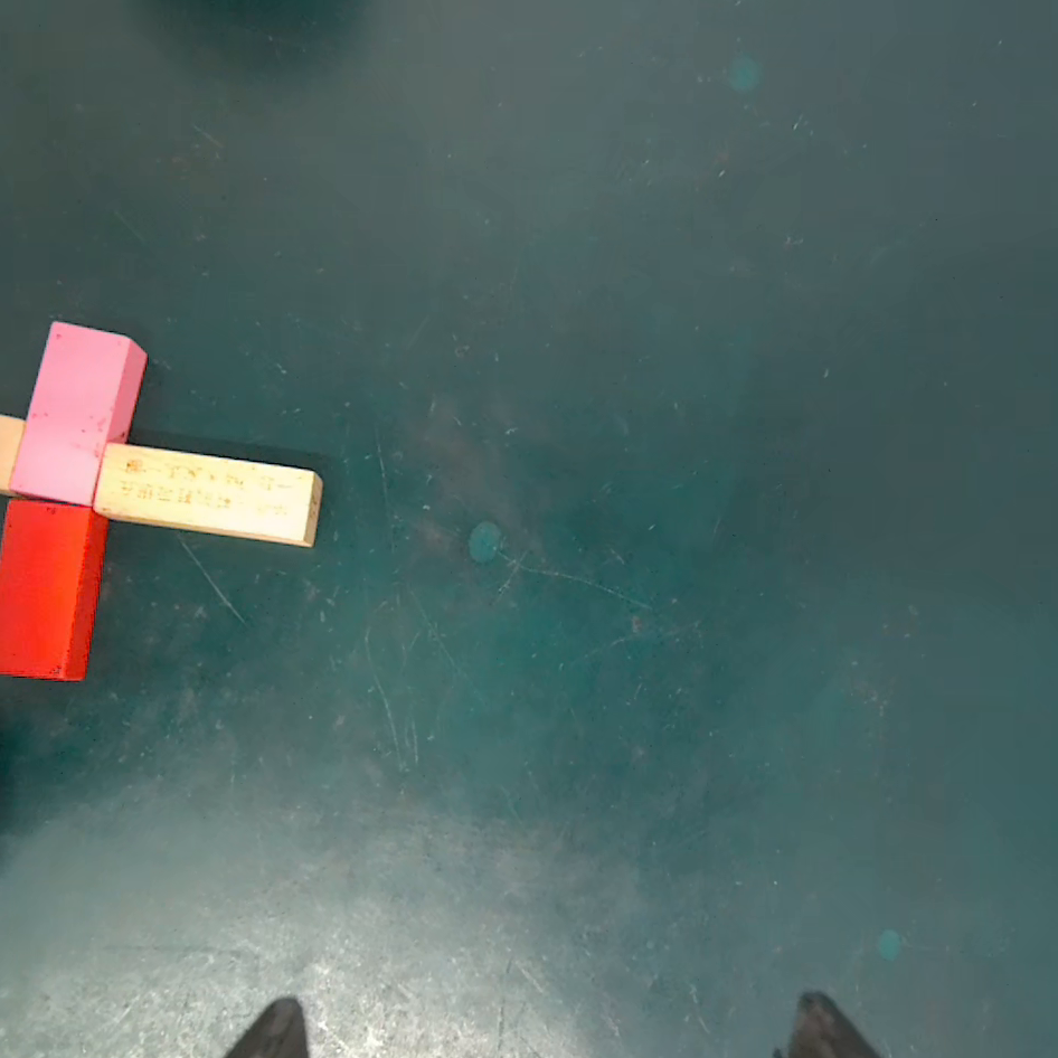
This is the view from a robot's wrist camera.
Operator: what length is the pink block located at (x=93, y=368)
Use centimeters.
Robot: 6.3 centimetres.
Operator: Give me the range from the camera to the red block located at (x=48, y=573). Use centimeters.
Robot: 27.3 centimetres.
